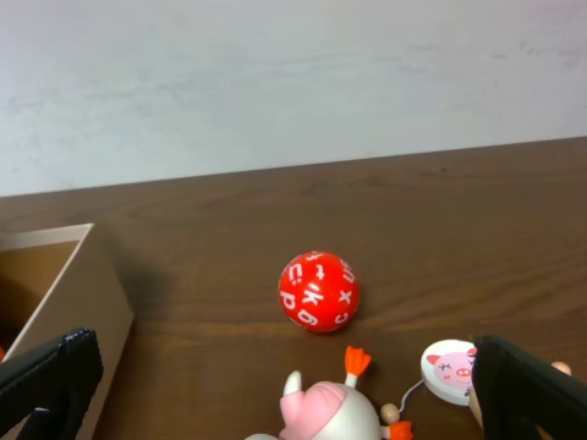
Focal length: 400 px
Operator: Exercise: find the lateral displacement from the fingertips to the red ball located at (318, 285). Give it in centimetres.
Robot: Approximately 2.5 centimetres to the right.
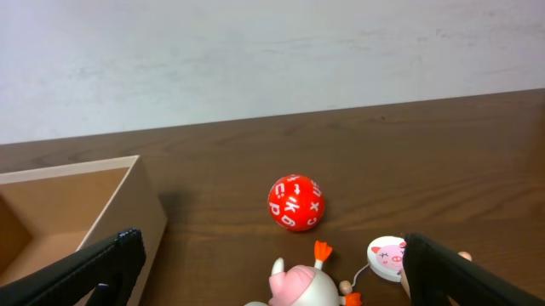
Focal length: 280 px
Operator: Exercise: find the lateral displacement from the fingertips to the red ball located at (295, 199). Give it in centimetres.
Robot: Approximately 2.5 centimetres to the right.
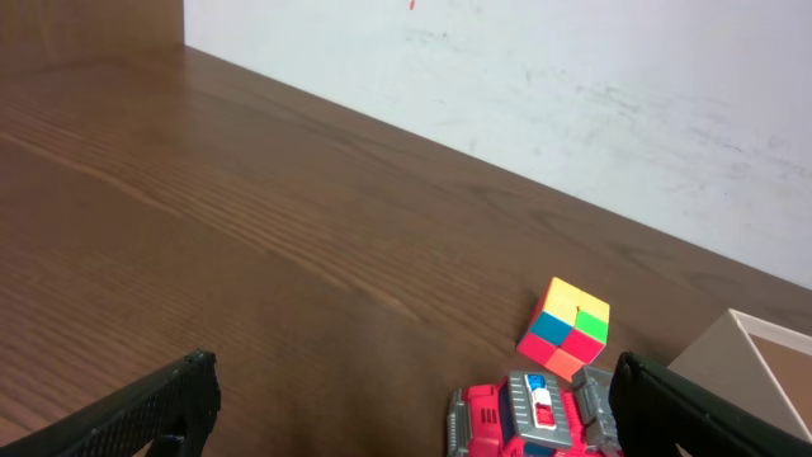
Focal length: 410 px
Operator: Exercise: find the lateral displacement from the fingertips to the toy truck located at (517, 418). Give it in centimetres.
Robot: Approximately 5.5 centimetres to the right.
